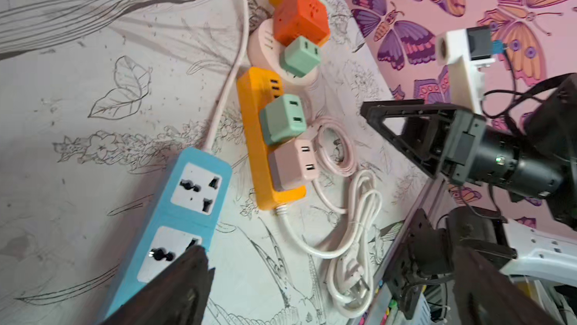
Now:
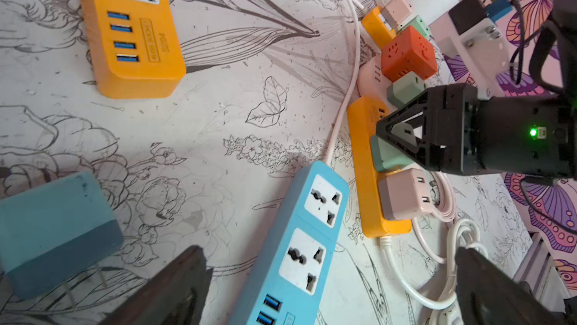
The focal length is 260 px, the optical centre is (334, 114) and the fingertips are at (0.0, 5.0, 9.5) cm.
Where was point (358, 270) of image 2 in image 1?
[253, 243]
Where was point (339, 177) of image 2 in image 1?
[219, 160]
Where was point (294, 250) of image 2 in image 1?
[160, 249]
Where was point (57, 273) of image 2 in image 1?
out of view
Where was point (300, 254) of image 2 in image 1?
[167, 251]
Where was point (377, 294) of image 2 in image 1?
[275, 260]
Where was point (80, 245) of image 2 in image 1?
out of view
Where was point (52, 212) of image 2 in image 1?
out of view
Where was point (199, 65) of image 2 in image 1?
out of view
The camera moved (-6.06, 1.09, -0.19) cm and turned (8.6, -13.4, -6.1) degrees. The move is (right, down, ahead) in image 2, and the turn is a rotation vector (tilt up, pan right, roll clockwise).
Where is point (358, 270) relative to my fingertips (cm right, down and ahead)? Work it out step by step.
Match in image 1: (253, 243)
Lens distortion: small
Corrected for the turn = (253, 243) rotated by (-8.6, 13.4, 6.1) degrees = (297, 281)
Disparity in x = 297 - 358 = -61 px
Pixels from centre = 297 - 334 = -37 px
Depth = (focal length * move right - pixels from centre * move ahead) / disparity = (260 * (-6.06) - (-37) * (-0.19)) / (-61) = (-1575.6 - 7.03) / (-61) = -1582.63 / (-61) = 25.9 cm
Right of the camera: about 2.5 cm
Down from the camera: about 14.6 cm
Offset = (right, down, depth) - fingertips = (2.5, 14.6, 25.9) - (0.0, 5.0, 9.5) = (2.5, 9.6, 16.4) cm
Between the fingers? no
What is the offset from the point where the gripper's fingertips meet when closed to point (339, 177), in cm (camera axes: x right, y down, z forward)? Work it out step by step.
Match in image 1: (219, 160)
Lens distortion: small
Corrected for the turn = (219, 160) rotated by (-8.6, 13.4, 6.1) degrees = (277, 188)
Disparity in x = 277 - 339 = -62 px
Pixels from centre = 277 - 334 = -57 px
Depth = (focal length * move right - pixels from centre * move ahead) / disparity = (260 * (-6.06) - (-57) * (-0.19)) / (-62) = (-1575.6 - 10.83) / (-62) = -1586.43 / (-62) = 25.6 cm
Right of the camera: about 0.5 cm
Down from the camera: about 5.8 cm
Offset = (right, down, depth) - fingertips = (0.5, 5.8, 25.6) - (0.0, 5.0, 9.5) = (0.5, 0.8, 16.1) cm
Between the fingers? no
